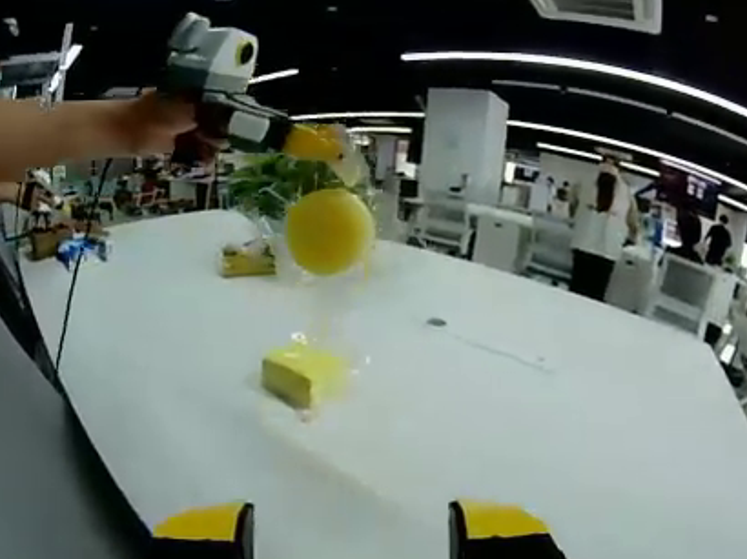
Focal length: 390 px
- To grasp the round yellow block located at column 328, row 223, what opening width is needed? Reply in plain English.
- It's about 7.6 cm across.
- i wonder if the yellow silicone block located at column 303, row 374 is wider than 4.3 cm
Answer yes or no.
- yes
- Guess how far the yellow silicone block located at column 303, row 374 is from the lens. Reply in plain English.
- Depth: 44.6 cm.
